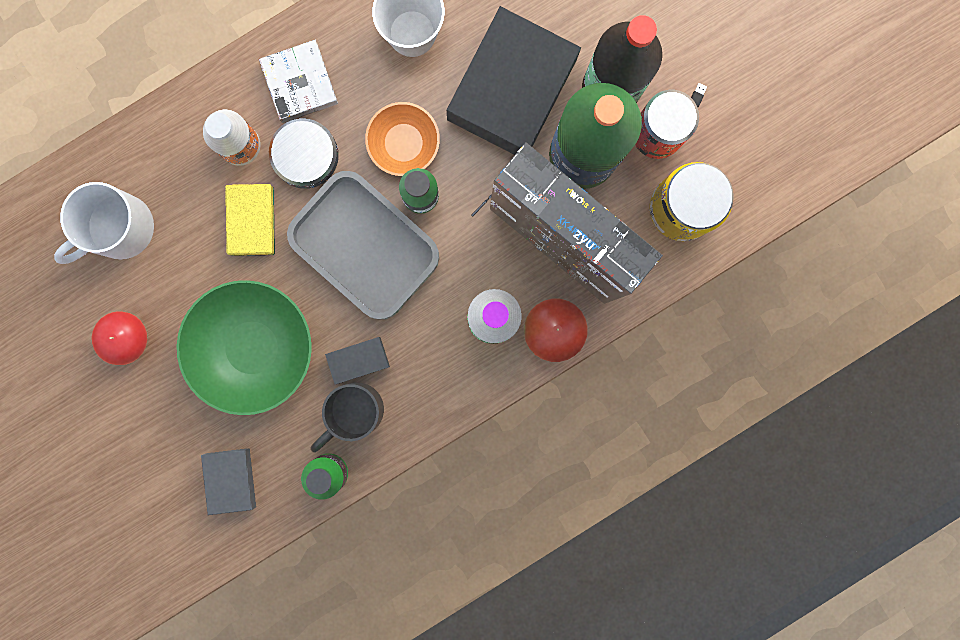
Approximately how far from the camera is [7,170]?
94.92 inches

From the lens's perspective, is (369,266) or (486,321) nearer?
(486,321)

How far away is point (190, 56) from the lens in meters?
2.419

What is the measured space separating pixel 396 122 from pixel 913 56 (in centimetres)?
67.0

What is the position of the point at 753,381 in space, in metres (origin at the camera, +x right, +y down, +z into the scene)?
(0.505, 0.114, 2.413)

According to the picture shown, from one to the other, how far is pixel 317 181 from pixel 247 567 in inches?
19.53

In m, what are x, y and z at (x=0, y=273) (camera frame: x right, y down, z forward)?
(-0.610, -0.059, 1.662)

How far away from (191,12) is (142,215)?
931mm

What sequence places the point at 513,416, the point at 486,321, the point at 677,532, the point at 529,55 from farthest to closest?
the point at 513,416 → the point at 677,532 → the point at 529,55 → the point at 486,321

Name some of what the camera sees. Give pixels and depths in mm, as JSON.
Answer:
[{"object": "mug", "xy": [104, 223], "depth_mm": 1661}]

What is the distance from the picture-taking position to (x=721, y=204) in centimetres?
154.0

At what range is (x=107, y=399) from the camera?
5.444 feet

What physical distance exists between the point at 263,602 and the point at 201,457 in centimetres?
84.6

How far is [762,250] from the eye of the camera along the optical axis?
2419 mm

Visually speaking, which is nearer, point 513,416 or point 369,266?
point 369,266

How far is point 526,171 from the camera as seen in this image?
1.391 metres

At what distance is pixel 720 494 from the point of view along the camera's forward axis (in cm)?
201.3

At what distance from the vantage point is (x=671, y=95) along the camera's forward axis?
1553 millimetres
